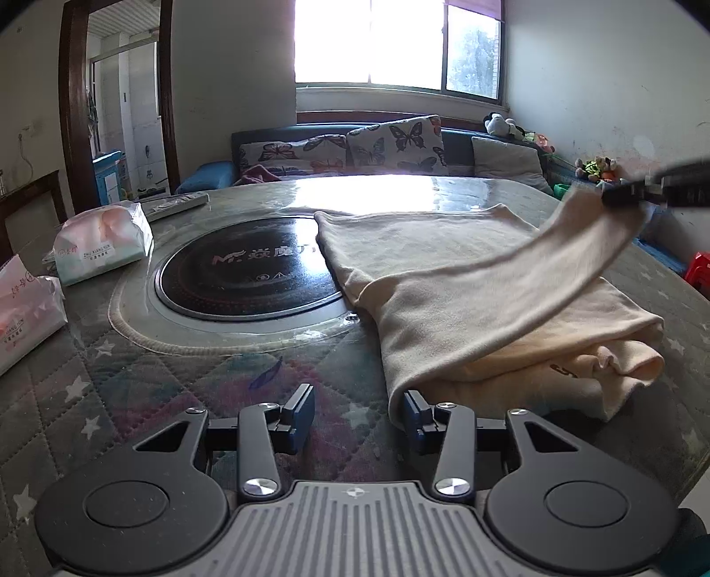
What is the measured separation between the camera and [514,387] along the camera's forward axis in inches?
6.67

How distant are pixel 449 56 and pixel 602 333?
3.273 m

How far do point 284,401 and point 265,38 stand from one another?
2.190 meters

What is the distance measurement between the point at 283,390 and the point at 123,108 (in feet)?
15.152

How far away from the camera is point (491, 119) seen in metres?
2.077

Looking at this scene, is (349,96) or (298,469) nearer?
(298,469)

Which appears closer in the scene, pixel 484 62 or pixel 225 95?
pixel 225 95

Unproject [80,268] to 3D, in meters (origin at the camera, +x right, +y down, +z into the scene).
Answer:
(-0.321, -0.051, 0.280)

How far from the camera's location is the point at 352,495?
2.39 inches

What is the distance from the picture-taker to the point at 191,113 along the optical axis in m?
1.570

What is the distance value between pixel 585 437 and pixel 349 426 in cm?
14.2

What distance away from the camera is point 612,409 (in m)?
0.148

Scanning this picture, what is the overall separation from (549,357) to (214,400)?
206 mm

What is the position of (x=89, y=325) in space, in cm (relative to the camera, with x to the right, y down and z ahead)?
(-24.8, 1.2, 23.1)

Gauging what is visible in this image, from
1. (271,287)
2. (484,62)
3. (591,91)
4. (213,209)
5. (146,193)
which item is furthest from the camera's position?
(146,193)

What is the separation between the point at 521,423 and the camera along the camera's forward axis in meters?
0.085

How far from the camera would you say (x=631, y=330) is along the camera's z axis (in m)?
0.199

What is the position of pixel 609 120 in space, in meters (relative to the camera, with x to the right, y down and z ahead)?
(1.820, -1.381, 1.533)

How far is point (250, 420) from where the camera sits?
93mm

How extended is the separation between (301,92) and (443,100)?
4.127 feet

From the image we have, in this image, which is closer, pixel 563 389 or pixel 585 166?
pixel 563 389

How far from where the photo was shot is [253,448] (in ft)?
0.255

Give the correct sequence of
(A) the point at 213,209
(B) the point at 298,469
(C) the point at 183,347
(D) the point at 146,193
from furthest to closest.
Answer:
1. (D) the point at 146,193
2. (A) the point at 213,209
3. (C) the point at 183,347
4. (B) the point at 298,469
